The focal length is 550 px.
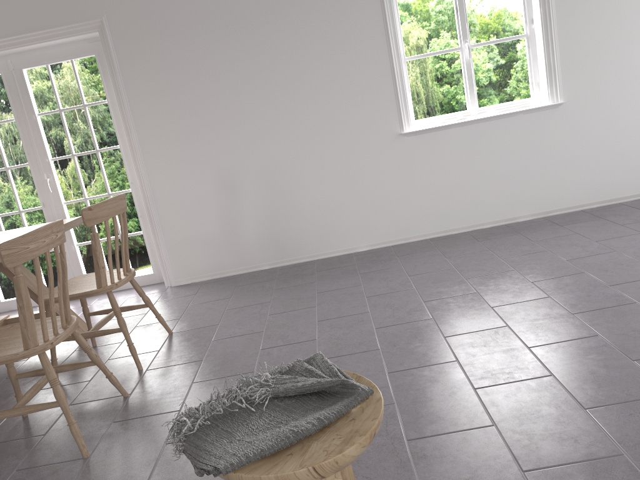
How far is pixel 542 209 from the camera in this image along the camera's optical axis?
14.4ft

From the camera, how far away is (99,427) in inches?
94.5

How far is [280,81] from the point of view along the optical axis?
415 centimetres

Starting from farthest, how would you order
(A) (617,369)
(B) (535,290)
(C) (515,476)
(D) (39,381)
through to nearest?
1. (B) (535,290)
2. (D) (39,381)
3. (A) (617,369)
4. (C) (515,476)

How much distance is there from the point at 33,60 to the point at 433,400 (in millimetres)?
3968

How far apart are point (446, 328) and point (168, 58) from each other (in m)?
2.85

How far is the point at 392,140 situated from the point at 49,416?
9.63 feet

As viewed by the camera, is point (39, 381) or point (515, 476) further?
point (39, 381)

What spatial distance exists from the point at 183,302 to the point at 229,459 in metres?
3.00

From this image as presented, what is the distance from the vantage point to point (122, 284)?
2995 millimetres

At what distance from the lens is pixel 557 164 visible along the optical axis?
431 centimetres

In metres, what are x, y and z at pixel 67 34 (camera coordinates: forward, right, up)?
(4.08, -1.86, 1.52)

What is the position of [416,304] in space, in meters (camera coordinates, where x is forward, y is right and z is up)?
(3.09, 0.54, -0.36)

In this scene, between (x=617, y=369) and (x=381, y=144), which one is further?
(x=381, y=144)

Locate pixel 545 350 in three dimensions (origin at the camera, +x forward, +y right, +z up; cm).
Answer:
(231, 94, -46)

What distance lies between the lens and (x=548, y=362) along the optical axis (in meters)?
2.21

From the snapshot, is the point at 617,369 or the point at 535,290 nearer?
the point at 617,369

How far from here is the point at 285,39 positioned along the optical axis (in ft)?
13.4

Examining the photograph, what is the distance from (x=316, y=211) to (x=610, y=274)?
2.15 m

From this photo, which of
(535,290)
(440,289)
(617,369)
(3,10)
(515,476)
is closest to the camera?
(515,476)

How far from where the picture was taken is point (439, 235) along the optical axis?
174 inches

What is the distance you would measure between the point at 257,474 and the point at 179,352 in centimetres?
211

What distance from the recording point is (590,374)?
2068 mm
